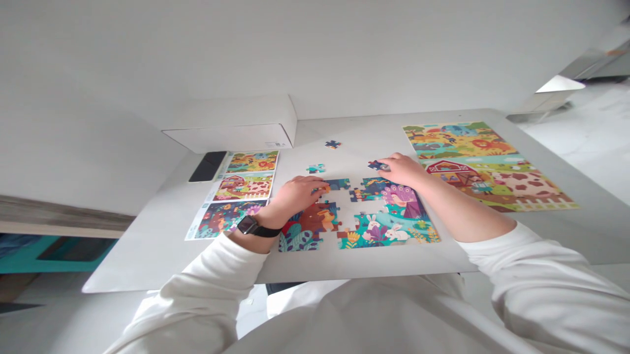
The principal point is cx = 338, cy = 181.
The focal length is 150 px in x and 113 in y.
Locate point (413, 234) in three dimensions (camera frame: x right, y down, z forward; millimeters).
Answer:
(170, 158, 350)

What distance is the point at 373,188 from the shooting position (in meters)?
0.431

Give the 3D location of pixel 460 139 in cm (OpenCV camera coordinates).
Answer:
(43.2, -20.0, 54.8)

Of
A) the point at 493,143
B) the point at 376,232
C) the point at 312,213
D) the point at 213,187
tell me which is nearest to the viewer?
the point at 376,232

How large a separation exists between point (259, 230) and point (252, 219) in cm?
3.0

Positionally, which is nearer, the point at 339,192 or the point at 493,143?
the point at 339,192

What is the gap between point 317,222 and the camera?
0.378 meters

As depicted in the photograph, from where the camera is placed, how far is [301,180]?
14.80 inches

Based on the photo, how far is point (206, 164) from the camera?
50.9cm

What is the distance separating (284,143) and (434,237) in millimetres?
553

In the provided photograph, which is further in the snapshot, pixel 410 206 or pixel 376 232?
pixel 410 206

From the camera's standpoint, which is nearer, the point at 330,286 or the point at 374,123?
the point at 330,286

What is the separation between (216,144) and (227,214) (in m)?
0.322

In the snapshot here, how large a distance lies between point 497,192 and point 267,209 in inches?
23.01

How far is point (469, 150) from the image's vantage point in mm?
511

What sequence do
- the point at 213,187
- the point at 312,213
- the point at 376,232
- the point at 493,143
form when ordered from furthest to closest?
the point at 493,143 → the point at 213,187 → the point at 312,213 → the point at 376,232

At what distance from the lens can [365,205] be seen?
0.399 meters

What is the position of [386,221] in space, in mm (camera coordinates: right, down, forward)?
(116, 126, 371)

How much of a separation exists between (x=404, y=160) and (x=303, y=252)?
1.228 feet

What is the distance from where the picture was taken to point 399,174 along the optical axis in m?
0.379

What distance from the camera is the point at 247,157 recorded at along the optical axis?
53.6cm

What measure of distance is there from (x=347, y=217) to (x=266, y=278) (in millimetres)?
236

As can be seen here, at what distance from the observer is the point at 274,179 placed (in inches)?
18.45
